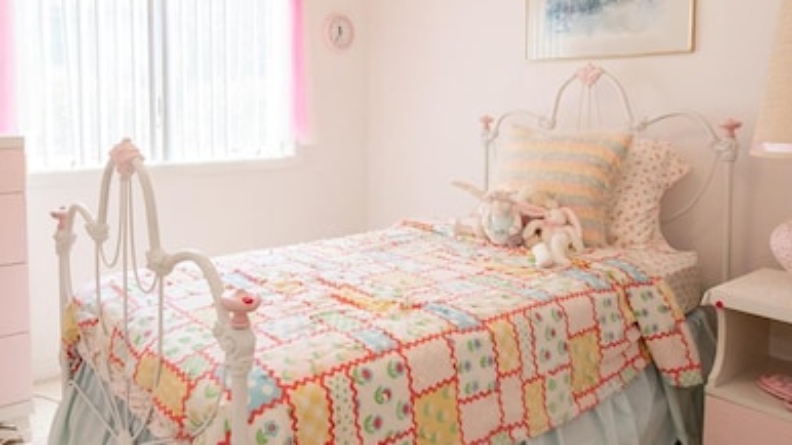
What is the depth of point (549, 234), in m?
2.40
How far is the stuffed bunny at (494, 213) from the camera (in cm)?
250.2
